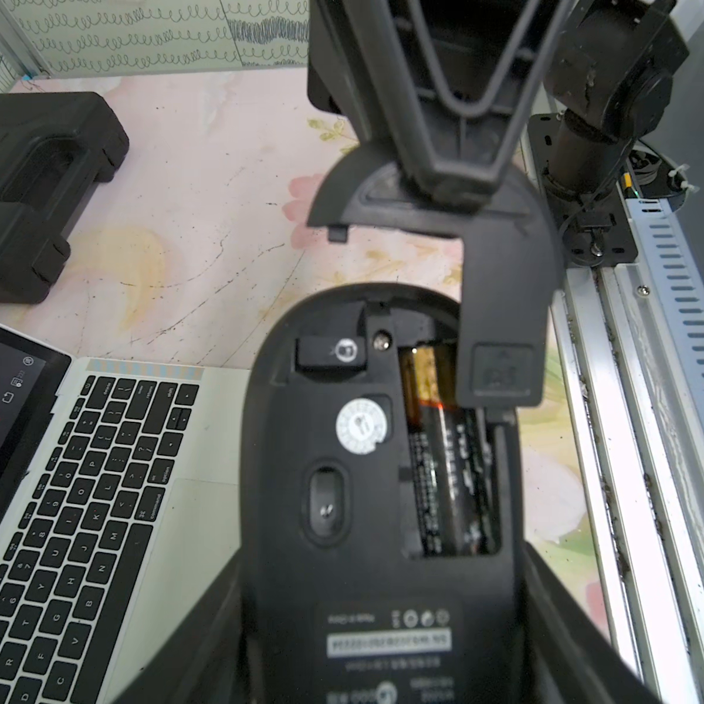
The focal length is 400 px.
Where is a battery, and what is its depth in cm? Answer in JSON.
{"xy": [445, 433], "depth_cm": 8.4}
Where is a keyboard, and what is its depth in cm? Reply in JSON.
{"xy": [34, 653], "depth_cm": 24.7}
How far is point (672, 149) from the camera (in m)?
0.422
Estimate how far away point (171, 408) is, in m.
0.318
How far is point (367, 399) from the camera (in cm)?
8.4
